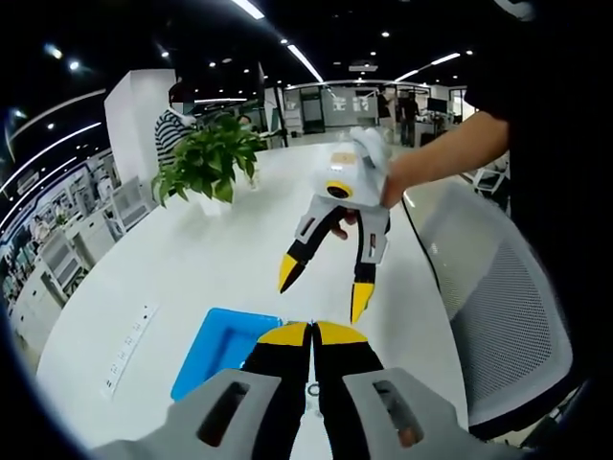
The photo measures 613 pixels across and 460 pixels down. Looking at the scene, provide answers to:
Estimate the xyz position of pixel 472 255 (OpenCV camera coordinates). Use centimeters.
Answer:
(30.4, 4.7, 28.9)

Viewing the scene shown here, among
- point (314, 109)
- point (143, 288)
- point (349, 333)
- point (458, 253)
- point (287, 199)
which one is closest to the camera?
point (349, 333)

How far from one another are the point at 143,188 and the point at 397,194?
3122mm

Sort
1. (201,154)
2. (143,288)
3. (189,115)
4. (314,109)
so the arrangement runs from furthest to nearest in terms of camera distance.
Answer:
(314,109) → (189,115) → (201,154) → (143,288)

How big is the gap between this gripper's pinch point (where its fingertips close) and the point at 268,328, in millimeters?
183

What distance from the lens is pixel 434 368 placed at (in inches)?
7.60

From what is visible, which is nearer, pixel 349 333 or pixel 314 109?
pixel 349 333

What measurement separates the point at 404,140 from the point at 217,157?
5.228m

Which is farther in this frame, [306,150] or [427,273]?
[306,150]

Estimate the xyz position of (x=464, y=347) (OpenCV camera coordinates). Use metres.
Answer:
(0.248, 0.189, 0.214)

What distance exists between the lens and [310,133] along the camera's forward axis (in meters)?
5.814

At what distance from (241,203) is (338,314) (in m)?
0.575

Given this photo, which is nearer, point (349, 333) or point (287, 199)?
point (349, 333)

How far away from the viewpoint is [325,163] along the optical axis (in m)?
0.191

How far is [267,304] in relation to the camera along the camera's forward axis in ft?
1.116

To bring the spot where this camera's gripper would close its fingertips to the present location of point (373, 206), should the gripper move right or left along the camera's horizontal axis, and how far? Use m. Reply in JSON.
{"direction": "right", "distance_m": 0.062}

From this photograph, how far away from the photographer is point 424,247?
419 millimetres

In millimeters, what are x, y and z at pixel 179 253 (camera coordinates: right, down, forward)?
(-383, 67, 500)

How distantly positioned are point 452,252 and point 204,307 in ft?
1.685

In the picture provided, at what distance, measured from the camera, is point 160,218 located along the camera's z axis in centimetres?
74.9

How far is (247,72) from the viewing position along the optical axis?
3.546 metres

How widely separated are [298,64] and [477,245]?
550.4cm

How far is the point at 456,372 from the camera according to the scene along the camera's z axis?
6.86 inches

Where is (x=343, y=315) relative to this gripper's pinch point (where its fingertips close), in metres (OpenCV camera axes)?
(0.049, 0.078, 0.187)

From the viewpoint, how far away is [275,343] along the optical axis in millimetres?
81

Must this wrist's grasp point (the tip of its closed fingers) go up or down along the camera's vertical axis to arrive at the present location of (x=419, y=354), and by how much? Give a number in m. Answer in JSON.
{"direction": "down", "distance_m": 0.118}

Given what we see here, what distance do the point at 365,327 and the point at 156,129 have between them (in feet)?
5.615
